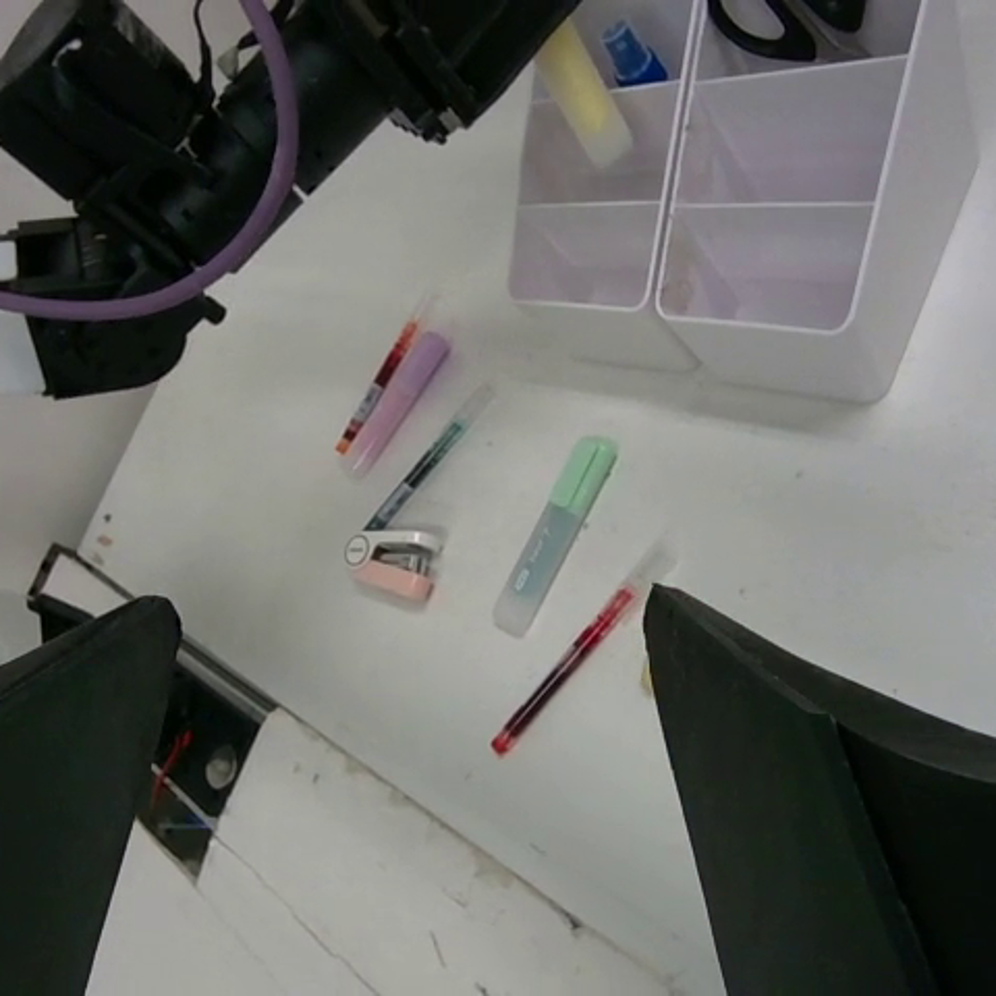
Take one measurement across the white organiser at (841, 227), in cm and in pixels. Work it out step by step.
True size ≈ 21.5 cm
Opposite edges: (523, 159), (958, 207)
Size in pixels = sqrt((958 - 523)^2 + (207 - 159)^2) = 438 px
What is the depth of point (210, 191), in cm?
32.5
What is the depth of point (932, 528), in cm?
35.1
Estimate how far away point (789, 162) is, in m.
0.390
